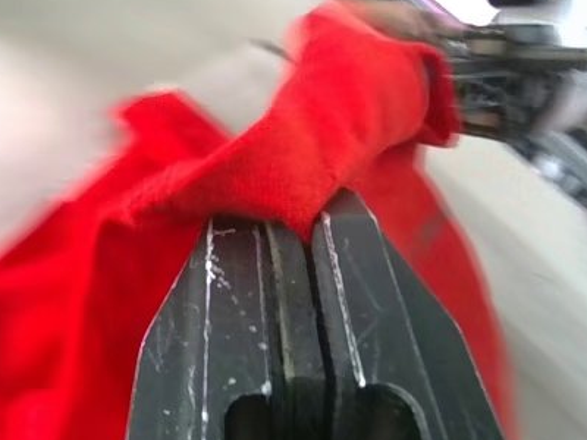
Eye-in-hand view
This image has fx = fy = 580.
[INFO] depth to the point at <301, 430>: 6.1 cm.
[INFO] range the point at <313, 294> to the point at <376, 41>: 6.5 cm.
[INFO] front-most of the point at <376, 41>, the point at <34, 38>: The point at <376, 41>.
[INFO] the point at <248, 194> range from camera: 7.5 cm.
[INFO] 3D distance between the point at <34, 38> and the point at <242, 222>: 24.0 cm.
